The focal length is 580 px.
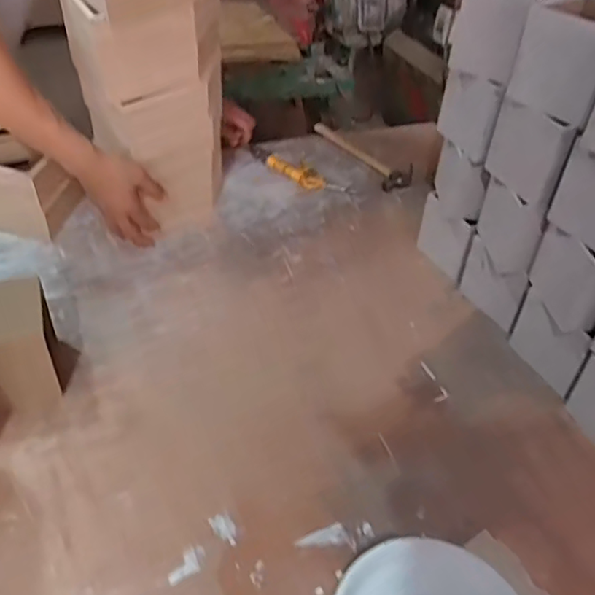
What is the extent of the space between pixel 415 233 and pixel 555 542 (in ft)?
1.907

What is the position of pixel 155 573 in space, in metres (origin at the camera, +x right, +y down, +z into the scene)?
(-0.139, 0.270, 0.569)

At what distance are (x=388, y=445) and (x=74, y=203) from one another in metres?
0.691

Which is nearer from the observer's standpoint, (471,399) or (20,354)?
(20,354)

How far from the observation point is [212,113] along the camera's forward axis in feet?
3.231

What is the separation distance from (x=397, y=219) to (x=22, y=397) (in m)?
0.716

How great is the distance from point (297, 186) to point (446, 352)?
0.499 meters

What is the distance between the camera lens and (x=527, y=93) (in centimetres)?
72.2

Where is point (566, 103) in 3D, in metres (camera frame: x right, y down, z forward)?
(0.309, -0.224, 0.669)

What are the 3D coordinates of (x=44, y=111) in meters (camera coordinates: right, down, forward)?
(-0.345, -0.253, 0.792)

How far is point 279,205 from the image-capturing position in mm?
1105

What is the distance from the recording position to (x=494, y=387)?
0.786m

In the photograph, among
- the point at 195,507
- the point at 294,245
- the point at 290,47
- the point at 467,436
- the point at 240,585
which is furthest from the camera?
the point at 290,47

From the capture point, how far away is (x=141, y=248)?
3.180ft

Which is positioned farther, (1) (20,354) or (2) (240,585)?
(1) (20,354)

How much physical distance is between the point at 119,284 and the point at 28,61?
0.496 metres

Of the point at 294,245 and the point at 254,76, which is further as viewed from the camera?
the point at 254,76

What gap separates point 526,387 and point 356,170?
24.64 inches

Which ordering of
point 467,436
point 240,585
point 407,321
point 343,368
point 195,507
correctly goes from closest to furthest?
point 240,585, point 195,507, point 467,436, point 343,368, point 407,321

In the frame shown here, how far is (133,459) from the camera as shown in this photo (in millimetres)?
665

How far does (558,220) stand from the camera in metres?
0.721

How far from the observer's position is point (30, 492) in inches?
24.65

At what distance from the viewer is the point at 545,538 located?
61.1 cm
